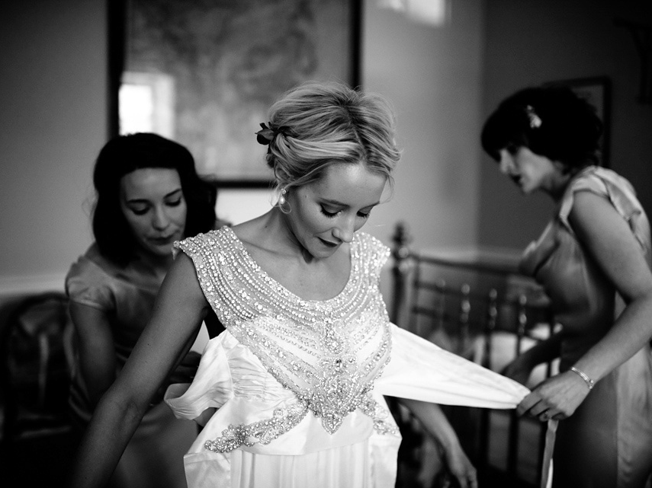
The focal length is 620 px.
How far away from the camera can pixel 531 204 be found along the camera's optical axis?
5265mm

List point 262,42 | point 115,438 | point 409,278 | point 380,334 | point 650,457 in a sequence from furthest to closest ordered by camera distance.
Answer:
point 409,278 → point 262,42 → point 650,457 → point 380,334 → point 115,438

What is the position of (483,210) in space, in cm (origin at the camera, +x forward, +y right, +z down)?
(582, 146, -31)

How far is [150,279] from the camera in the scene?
78.9 inches

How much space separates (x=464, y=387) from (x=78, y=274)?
1.21 meters

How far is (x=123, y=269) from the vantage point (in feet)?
6.54

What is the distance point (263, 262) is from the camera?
1.42m

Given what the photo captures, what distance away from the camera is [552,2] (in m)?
5.01

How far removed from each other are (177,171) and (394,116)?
836 millimetres

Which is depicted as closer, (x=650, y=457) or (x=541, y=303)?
(x=650, y=457)

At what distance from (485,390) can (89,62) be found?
3367 mm

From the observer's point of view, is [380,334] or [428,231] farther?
[428,231]

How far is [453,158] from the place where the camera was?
5.69 m

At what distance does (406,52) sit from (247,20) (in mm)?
1495

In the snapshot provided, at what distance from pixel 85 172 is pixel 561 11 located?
3.80 metres

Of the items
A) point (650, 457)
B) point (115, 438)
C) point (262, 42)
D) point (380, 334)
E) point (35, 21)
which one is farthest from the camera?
point (262, 42)

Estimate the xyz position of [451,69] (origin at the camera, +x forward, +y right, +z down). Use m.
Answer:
(5.57, 1.12, -1.56)

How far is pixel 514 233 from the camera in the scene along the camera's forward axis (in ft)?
17.9

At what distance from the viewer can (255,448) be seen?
1359 mm

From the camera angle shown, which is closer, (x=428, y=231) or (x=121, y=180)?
(x=121, y=180)

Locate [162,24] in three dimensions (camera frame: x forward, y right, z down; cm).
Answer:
(418, -110, -148)

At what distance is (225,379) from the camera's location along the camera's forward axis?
1.37m

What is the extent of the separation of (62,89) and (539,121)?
9.90 feet
